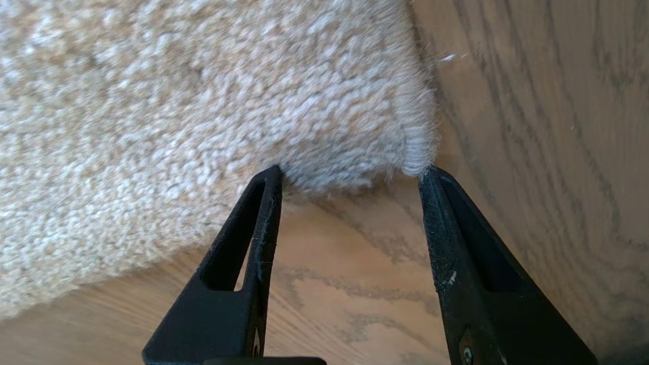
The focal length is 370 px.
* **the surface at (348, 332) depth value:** 0.239 metres.
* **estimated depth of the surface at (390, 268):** 0.180 metres.
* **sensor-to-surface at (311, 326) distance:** 0.228 metres.
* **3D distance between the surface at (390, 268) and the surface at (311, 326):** 0.079 metres.
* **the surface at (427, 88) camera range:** 0.115 metres.
